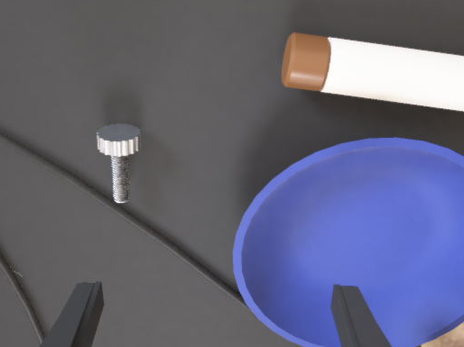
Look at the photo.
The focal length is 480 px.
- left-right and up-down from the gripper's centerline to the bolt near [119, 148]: 0.032 meters to the left, 0.031 meters up
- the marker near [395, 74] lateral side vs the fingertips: right
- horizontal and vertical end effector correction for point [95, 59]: 0.040 meters to the left, 0.057 meters up
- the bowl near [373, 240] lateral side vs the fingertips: right
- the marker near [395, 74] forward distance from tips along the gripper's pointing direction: 0.028 meters
